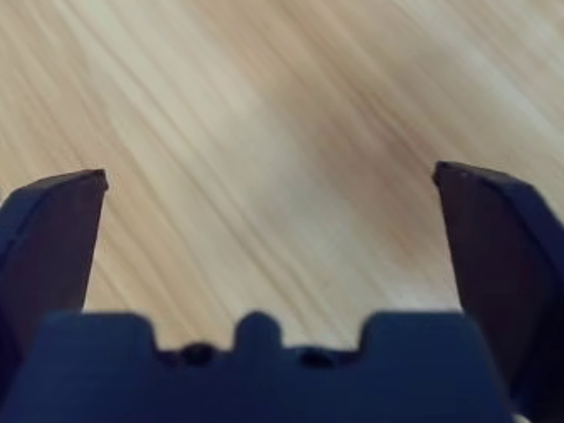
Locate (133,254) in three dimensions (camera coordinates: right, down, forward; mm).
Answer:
(-73, 21, 241)

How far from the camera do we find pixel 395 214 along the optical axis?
8.84 inches

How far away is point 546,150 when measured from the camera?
217 millimetres

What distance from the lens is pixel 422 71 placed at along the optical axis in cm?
22.7

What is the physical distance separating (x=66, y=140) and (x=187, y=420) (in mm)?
234

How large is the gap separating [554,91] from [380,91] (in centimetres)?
7.3

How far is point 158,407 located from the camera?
0.161ft

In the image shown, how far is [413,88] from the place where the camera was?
227 mm

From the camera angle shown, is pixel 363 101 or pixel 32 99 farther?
pixel 32 99

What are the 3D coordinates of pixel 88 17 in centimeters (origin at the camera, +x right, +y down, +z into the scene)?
(-10.2, -10.2, 25.4)

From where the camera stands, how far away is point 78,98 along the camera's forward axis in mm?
252

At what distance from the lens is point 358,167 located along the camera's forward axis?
0.228m

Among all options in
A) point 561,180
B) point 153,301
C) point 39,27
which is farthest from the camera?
point 39,27

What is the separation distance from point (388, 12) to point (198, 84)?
9.6 cm

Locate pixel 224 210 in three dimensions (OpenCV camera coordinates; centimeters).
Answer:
(-2.8, 0.0, 23.6)

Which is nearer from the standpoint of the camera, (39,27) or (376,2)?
(376,2)

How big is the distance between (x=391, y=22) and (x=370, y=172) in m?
0.070

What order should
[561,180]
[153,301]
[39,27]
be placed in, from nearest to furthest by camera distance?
[561,180] < [153,301] < [39,27]

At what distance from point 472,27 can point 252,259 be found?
0.472 feet

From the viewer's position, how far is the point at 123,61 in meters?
0.249

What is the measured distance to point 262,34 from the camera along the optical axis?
0.240m

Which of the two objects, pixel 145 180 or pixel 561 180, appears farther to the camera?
pixel 145 180

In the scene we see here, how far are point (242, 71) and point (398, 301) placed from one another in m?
0.129
